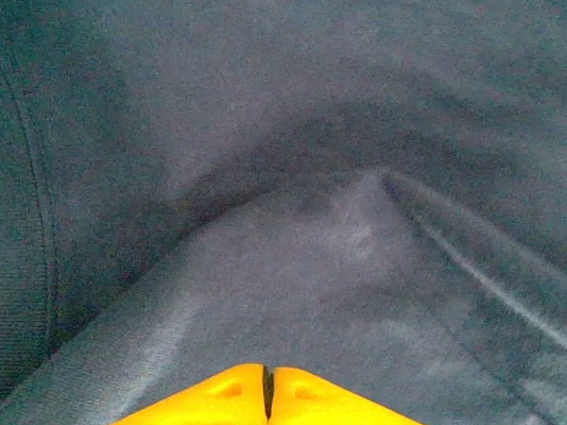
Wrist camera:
Depth of the spot at pixel x=348, y=53 from the viewer (centimeters)? Leave out the unit. 17.9
Estimate depth: the spot at pixel x=480, y=285. Use centimeters. Leave out the unit. 19.9
depth of the spot at pixel x=555, y=134
Use centimeters. Leave out the unit. 23.3
i need the depth for the spot at pixel x=154, y=67
Use centimeters. Leave out the unit. 14.7
depth of the spot at pixel x=434, y=414
Use centimeters. Leave out the unit. 19.5
Tell me the distance from the camera to the spot at pixel x=518, y=196. Use centimeters. Leave out the unit. 22.1
I want to know how far the spot at pixel x=230, y=304 is from the camera. Use centimeters. Leave out the unit. 15.5
